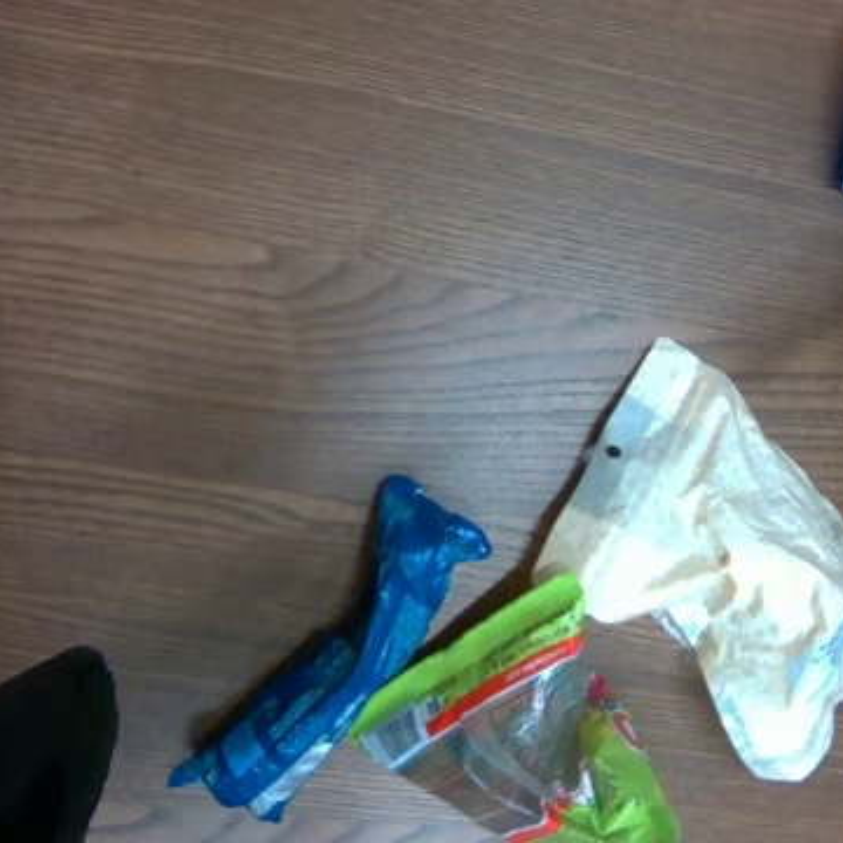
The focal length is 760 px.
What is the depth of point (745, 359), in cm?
43.2
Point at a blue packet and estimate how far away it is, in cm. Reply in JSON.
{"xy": [254, 769], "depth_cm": 34.4}
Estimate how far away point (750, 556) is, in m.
0.379
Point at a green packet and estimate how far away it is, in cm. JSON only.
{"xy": [497, 724], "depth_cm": 34.4}
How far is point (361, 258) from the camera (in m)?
0.397
